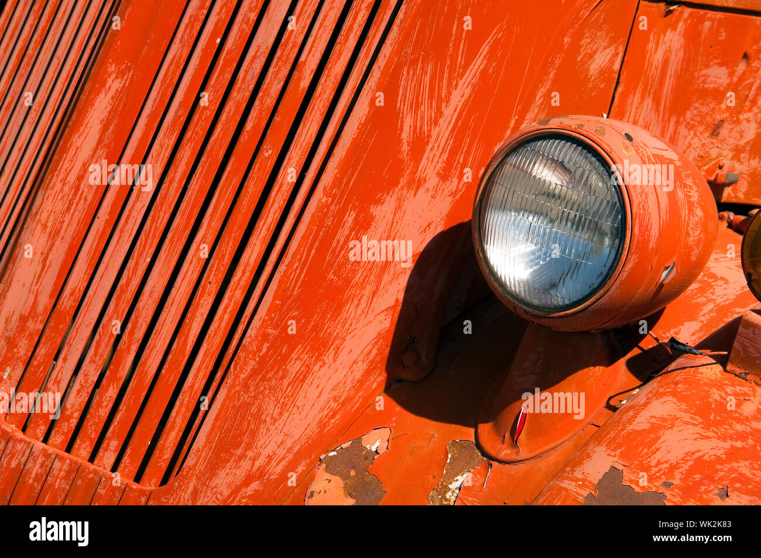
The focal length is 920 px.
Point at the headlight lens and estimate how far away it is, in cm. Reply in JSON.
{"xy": [552, 222], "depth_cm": 91.0}
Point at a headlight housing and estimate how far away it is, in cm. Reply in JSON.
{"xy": [591, 223], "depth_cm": 89.6}
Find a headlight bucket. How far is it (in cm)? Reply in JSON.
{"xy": [645, 223], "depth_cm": 89.0}
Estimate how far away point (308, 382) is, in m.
1.121
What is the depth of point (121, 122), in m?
1.190
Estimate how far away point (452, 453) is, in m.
1.054
